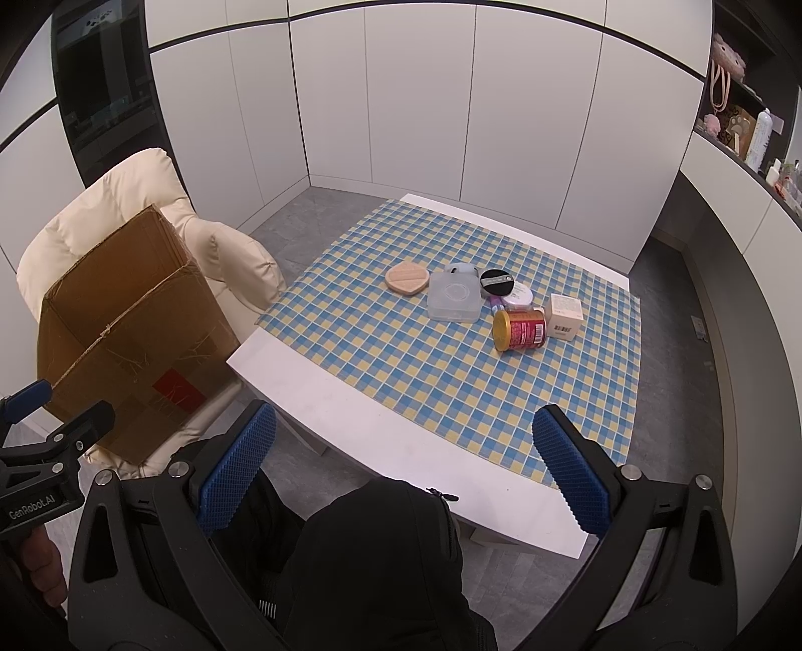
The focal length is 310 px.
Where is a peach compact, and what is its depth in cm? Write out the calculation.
Position in the image: (407, 278)
Edges: (387, 270), (427, 286)
Apparent size = √((427 - 387)² + (286 - 270)²) = 43 px
True size ≈ 7.0 cm
Distance from the camera = focal length × true size / apparent size = 310 × 7.0 / 43 = 50.5 cm
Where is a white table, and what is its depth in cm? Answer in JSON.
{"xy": [350, 426], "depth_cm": 35.2}
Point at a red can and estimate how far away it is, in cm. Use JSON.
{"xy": [519, 328], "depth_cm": 38.1}
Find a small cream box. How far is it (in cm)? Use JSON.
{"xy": [565, 311], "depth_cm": 39.9}
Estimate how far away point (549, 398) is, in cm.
37.0
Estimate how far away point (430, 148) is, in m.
1.236
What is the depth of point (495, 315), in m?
0.418
